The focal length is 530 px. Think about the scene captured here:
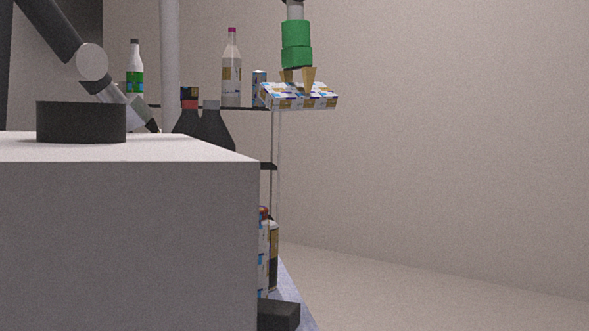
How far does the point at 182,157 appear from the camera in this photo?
48.0 centimetres

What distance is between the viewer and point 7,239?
0.400 metres

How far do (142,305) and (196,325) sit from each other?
5.0 centimetres

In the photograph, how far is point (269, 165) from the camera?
201.9 centimetres

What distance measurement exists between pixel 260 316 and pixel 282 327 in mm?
33

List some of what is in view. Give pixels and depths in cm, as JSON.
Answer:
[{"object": "box", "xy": [296, 96], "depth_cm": 127.5}]

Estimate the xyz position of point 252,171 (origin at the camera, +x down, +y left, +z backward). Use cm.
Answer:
(0.5, 3.6, -45.8)

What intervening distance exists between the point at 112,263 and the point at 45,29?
0.863 meters

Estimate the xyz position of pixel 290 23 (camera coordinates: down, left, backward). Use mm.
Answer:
(-339, 9, -1276)

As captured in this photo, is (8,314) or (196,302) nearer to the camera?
(8,314)

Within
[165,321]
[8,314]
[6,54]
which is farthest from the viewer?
[6,54]

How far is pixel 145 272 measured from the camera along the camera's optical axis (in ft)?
1.433

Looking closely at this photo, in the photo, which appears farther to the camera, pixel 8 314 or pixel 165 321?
pixel 165 321

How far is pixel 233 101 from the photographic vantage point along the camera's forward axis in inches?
79.73

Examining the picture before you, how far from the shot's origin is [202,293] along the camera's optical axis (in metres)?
0.454

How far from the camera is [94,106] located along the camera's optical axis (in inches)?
24.03

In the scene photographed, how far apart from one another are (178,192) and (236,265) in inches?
3.22

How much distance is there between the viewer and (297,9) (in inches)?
50.57
